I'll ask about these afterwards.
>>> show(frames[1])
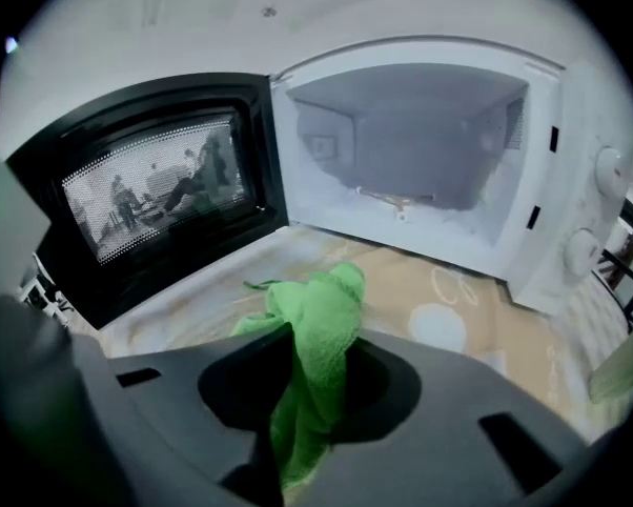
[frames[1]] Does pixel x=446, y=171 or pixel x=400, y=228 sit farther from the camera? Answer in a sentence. That's pixel x=446, y=171.
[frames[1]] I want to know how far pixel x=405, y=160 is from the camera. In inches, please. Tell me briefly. Depth: 11.3 inches.
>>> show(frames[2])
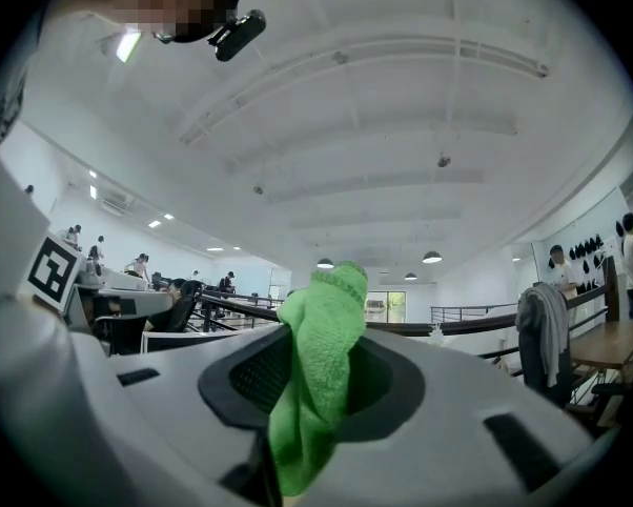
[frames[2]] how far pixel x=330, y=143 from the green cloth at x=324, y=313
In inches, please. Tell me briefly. Estimated: 113.6 inches.
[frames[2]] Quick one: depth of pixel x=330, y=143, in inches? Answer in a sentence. The depth is 90.0 inches.
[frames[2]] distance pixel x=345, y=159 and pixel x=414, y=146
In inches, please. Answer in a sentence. I get 50.7 inches.
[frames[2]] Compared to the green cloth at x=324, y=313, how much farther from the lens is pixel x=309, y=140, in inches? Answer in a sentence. I'd say 88.6 inches.
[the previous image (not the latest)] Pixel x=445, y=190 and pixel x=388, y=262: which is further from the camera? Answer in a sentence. I'd go with pixel x=445, y=190.
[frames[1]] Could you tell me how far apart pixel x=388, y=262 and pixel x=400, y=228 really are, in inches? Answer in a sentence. I'd say 1.8 inches.
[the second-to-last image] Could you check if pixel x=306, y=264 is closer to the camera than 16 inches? yes
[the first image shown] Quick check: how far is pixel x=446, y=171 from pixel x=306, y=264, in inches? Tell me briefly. About 12.7 inches apart.
